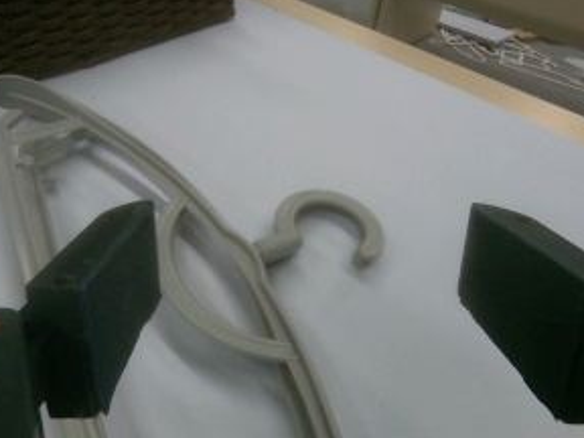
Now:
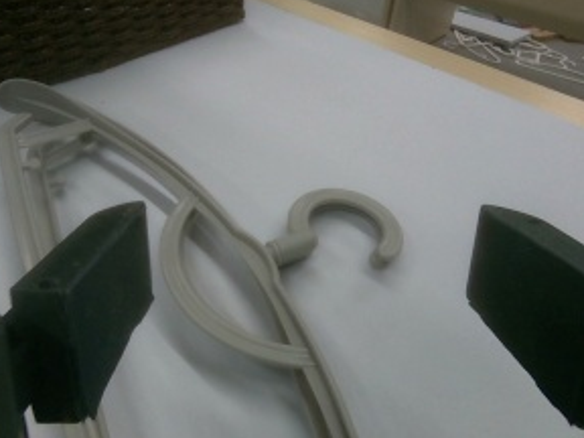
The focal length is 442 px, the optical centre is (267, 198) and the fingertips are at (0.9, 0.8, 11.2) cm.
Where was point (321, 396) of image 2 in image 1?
[304, 388]
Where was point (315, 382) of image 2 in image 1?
[298, 375]
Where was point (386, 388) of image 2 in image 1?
[365, 381]
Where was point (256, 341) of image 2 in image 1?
[243, 336]
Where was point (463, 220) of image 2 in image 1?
[442, 221]
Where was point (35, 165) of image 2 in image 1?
[28, 162]
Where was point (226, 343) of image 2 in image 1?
[214, 337]
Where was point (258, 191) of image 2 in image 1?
[246, 191]
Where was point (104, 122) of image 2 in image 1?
[96, 120]
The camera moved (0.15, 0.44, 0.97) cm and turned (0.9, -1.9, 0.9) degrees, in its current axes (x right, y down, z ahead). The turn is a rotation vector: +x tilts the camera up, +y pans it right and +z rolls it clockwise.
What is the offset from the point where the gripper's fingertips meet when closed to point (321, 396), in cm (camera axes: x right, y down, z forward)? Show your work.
In image 1: (304, 388)
Lens distortion: small
Corrected for the turn = (304, 388) rotated by (-0.9, 1.9, -0.9) degrees = (322, 396)
Disparity in x = 322 − 321 = 1 px, too small to triangulate
Estimated depth ≈ 18.0 cm
Right of the camera = (x − centre x) × depth ÷ focal length = (321 − 267) × 18.0 ÷ 442 = 2.2 cm
Down from the camera = (y − centre y) × depth ÷ focal length = (396 − 198) × 18.0 ÷ 442 = 8.1 cm
Offset = (right, down, depth) − fingertips = (2.2, 8.1, 18.0) − (0.9, 0.8, 11.2) = (1.3, 7.3, 6.8) cm
Is that point where the fingertips would close? no
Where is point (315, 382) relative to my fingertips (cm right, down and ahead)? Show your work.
In image 1: (298, 375)
Lens distortion: small
Corrected for the turn = (298, 375) rotated by (-0.9, 1.9, -0.9) degrees = (316, 383)
Disparity in x = 316 − 315 = 1 px, too small to triangulate
Estimated depth ≈ 18.3 cm
Right of the camera = (x − centre x) × depth ÷ focal length = (315 − 267) × 18.3 ÷ 442 = 2.0 cm
Down from the camera = (y − centre y) × depth ÷ focal length = (382 − 198) × 18.3 ÷ 442 = 7.6 cm
Offset = (right, down, depth) − fingertips = (2.0, 7.6, 18.3) − (0.9, 0.8, 11.2) = (1.1, 6.8, 7.1) cm
Is that point where the fingertips would close? no
